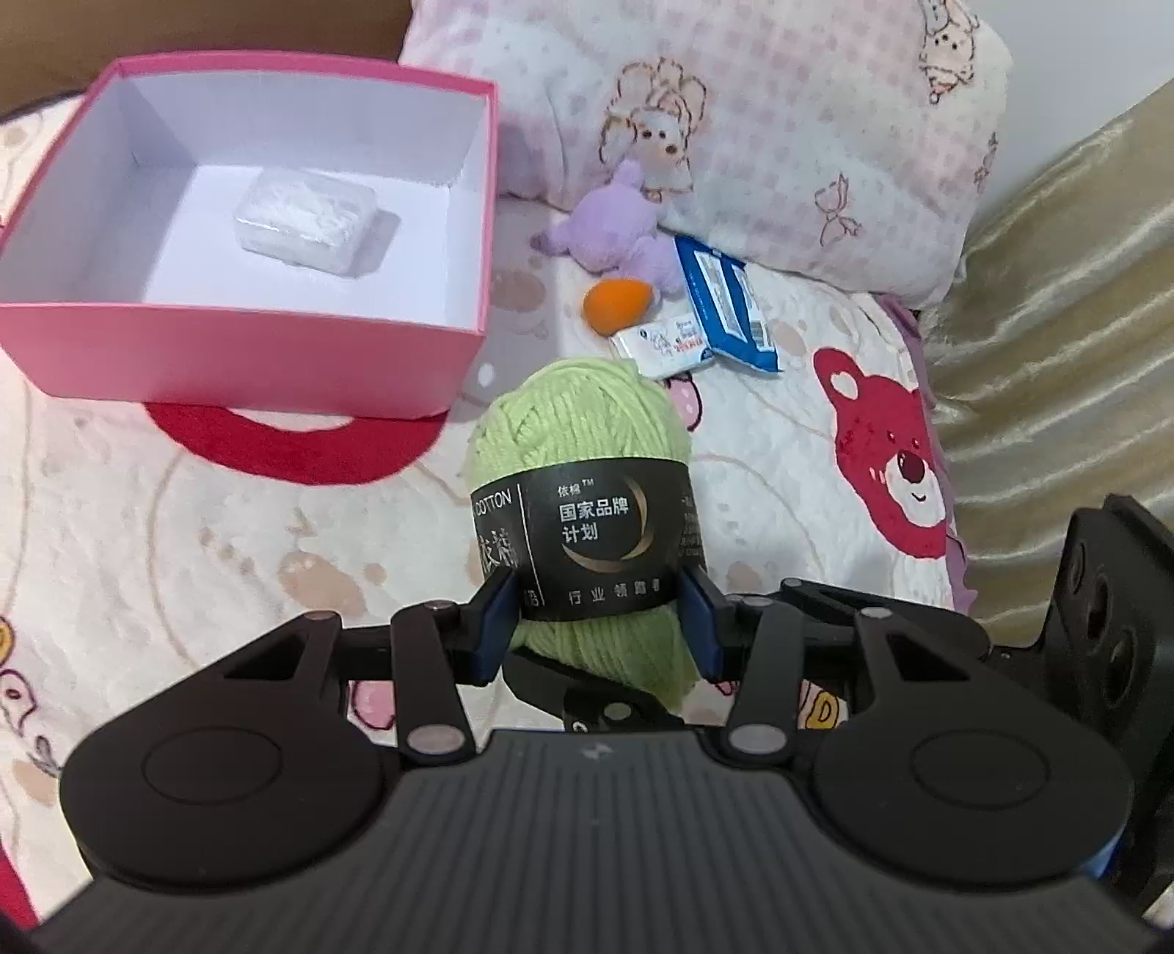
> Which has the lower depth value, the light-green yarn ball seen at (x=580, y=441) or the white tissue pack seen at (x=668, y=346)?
light-green yarn ball
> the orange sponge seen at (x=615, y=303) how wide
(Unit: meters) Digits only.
0.040
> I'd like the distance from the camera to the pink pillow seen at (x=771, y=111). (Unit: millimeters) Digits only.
398
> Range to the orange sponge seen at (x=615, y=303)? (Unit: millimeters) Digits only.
387
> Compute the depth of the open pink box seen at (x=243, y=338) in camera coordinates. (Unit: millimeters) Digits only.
211
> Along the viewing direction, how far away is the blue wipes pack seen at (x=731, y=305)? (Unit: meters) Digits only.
0.443
